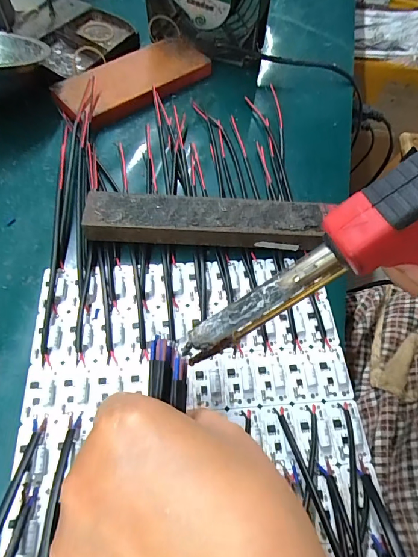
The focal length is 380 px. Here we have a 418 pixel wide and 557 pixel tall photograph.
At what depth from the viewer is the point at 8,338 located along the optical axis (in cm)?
24.2

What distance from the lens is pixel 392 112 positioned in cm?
99.5

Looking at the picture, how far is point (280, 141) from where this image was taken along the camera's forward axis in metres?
0.344

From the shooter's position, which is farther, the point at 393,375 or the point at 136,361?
the point at 393,375

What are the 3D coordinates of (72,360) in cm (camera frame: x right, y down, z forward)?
(-8.5, 5.1, 23.6)

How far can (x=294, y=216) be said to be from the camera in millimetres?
273

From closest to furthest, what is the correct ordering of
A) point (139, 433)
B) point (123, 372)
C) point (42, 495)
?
point (139, 433), point (42, 495), point (123, 372)

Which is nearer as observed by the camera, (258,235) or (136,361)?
(136,361)

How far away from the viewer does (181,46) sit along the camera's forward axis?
0.398m

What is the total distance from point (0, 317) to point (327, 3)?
0.544 metres

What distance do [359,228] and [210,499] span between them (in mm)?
117

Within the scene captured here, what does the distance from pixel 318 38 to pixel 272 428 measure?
17.51 inches

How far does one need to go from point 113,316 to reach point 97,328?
0.041ft

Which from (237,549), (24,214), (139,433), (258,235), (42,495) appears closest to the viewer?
(237,549)

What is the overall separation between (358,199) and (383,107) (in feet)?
3.279

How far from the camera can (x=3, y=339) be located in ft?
0.794

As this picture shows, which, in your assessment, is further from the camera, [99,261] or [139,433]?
[99,261]

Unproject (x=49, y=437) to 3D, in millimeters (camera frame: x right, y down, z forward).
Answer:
(-90, 90, 213)

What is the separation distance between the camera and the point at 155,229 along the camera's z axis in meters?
0.264

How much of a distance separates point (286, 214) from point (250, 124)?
5.21 inches

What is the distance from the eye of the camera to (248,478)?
0.404 ft

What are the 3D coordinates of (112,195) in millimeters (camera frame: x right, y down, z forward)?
(-69, -60, 274)

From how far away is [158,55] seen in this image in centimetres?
38.1
